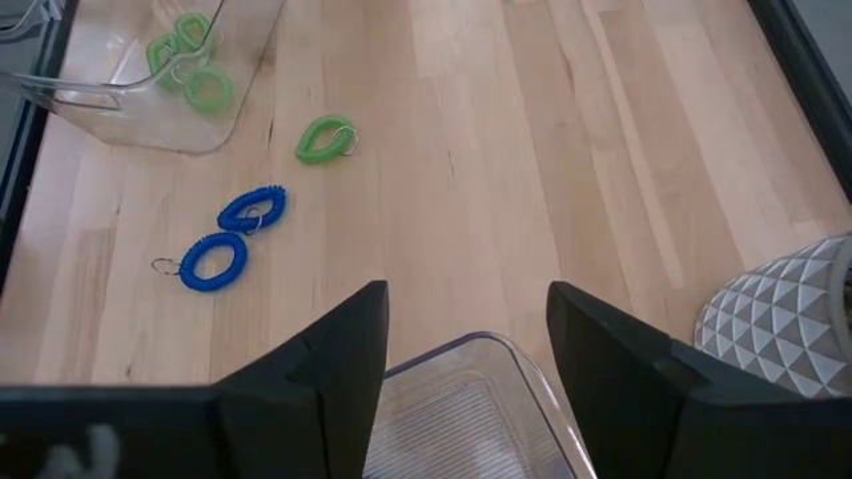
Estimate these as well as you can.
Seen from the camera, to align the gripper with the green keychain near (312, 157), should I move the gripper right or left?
left

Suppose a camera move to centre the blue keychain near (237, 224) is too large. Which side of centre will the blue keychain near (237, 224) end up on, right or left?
right

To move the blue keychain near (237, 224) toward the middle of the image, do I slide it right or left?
right

